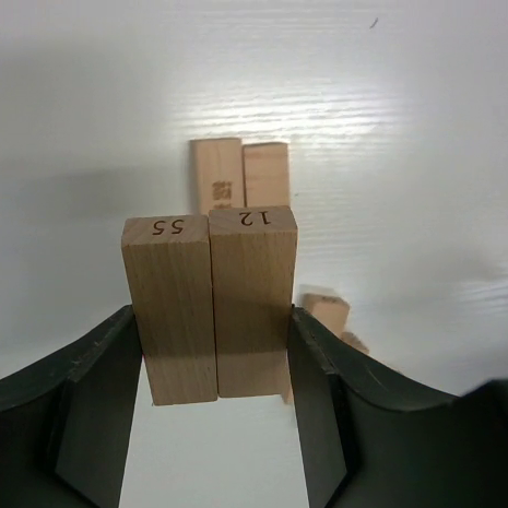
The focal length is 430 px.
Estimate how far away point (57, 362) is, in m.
0.09
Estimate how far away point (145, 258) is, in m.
0.12
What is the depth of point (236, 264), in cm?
12.5
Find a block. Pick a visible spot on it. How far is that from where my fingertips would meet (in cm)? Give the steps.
Where the fingertips would meet: pixel (214, 316), depth ≈ 14.9 cm
Block: pixel (165, 248), depth ≈ 12.1 cm
Ahead = object depth - fingertip depth = 12.1 - 14.9 = -2.8 cm
Right of the fingertips ≈ -1.2 cm
Down from the fingertips ≈ -2.3 cm
Total distance = √(ahead² + right² + down²) = √((-2.8)² + (-1.2)² + (-2.3)²) = 3.8 cm
